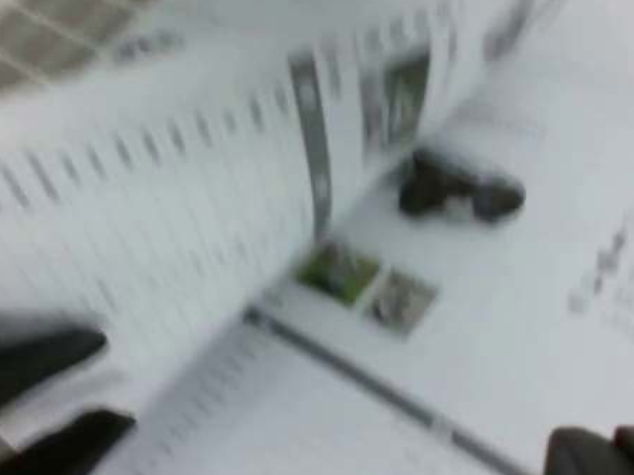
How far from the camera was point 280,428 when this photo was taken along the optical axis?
363 millimetres

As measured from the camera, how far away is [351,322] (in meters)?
0.386

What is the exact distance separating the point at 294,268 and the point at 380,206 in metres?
0.054

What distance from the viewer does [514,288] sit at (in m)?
0.377

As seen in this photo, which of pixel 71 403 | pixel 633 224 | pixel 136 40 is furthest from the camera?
pixel 136 40

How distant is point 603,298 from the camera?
0.365m

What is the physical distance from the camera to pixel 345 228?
425 millimetres

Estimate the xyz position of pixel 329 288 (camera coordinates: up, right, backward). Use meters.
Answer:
(-0.024, 0.006, -0.402)

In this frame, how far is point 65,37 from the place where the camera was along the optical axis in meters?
0.602

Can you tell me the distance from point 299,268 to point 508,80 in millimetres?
145

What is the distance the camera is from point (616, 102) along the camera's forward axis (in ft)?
1.334

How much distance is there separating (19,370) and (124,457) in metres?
0.147

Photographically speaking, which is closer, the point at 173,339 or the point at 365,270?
the point at 173,339

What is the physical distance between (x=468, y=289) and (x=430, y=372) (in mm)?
43

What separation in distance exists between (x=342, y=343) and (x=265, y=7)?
230 mm

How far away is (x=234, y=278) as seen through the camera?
32.1cm

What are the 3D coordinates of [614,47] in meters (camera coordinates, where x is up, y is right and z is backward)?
(0.082, 0.128, -0.385)

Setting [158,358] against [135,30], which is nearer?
[158,358]

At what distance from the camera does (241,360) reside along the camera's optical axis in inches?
15.55

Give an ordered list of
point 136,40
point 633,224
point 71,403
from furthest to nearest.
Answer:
1. point 136,40
2. point 633,224
3. point 71,403

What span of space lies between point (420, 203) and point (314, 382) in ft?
0.323

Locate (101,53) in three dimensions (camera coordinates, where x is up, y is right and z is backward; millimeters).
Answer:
(125, -146, -581)
